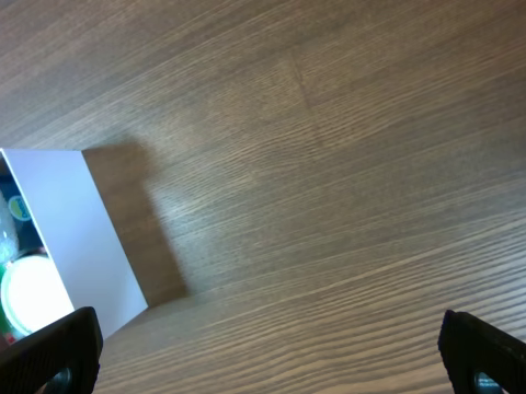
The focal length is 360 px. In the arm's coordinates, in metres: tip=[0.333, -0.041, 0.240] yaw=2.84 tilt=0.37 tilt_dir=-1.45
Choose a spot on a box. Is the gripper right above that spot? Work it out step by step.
Box: pixel (49, 173)
Going straight down, the gripper lands at: (322, 208)
Gap right in the image: about -0.259 m
Gap up in the image: about 0.034 m
Image right, in the arm's axes = (cos(yaw), sin(yaw)) = (cos(2.84), sin(2.84)) = (-0.955, 0.297)
Image up, in the arm's axes = (-sin(yaw), cos(yaw)) = (-0.297, -0.955)
Move = gap right * image right + gap up * image up = -0.259 * (-0.955, 0.297) + 0.034 * (-0.297, -0.955) = (0.237, -0.109) m
Goal = tip + move = (0.333, -0.041) + (0.237, -0.109) = (0.570, -0.150) m
Distance to move = sqrt(0.237^2 + (-0.109)^2) = 0.261 m
Lined up (within 0.02 m)? 0.261 >= 0.02, so no
